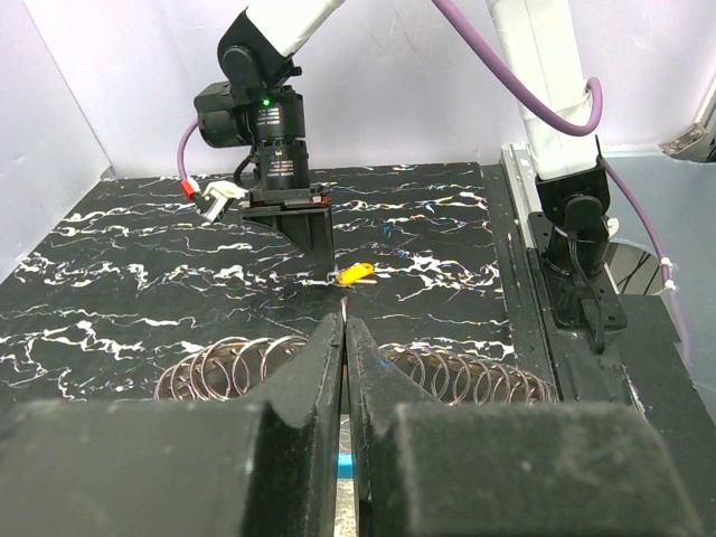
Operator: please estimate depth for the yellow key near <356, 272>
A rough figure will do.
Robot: 56 centimetres
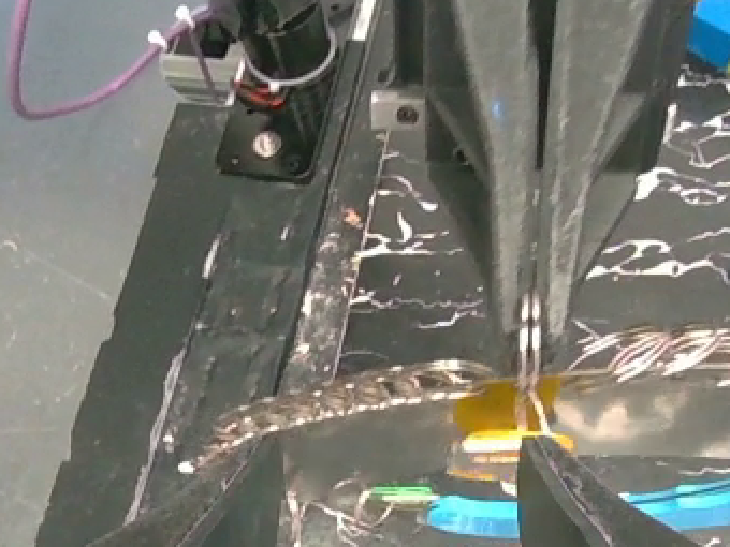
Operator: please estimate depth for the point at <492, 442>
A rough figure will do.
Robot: 17 centimetres
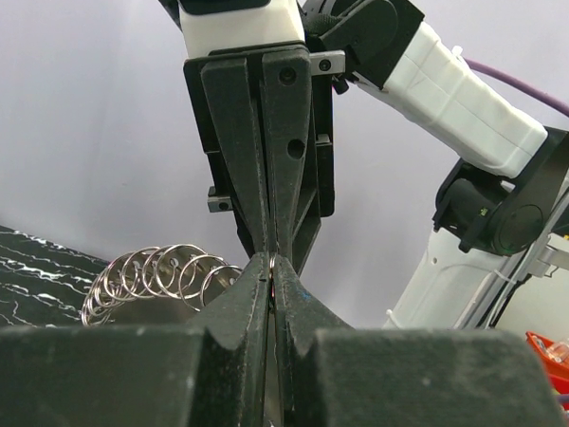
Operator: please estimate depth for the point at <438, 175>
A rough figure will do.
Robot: 68 centimetres
